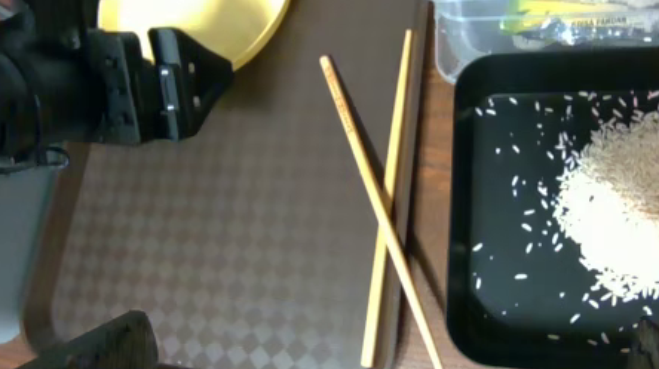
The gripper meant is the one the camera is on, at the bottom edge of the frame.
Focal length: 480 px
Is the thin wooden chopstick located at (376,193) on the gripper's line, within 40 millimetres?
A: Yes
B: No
B
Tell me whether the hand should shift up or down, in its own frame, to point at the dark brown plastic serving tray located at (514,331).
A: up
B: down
B
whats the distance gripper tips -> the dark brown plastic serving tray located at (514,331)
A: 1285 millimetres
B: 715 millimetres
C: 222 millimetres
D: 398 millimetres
C
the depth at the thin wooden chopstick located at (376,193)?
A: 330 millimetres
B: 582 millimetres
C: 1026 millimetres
A
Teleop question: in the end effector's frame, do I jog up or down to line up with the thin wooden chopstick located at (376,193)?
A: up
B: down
B
